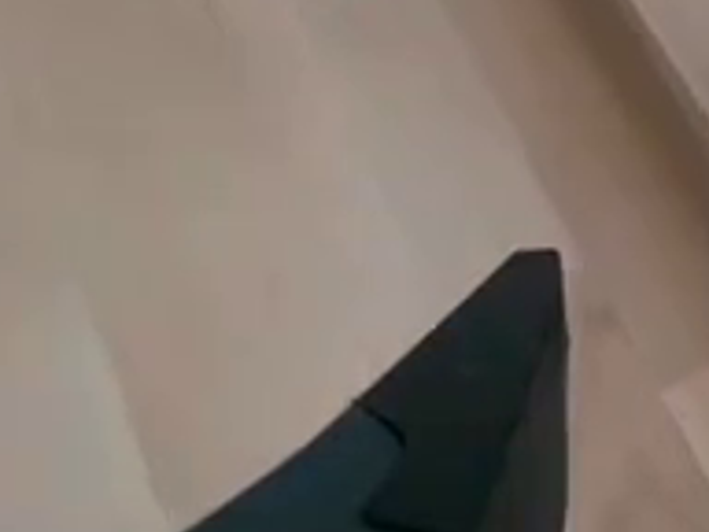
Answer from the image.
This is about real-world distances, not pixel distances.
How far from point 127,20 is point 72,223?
about 0.075 meters
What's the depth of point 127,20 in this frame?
about 0.412 meters
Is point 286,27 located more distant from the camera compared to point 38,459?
yes
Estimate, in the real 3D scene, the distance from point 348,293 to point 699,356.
about 0.108 meters
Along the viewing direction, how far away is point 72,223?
about 0.382 meters
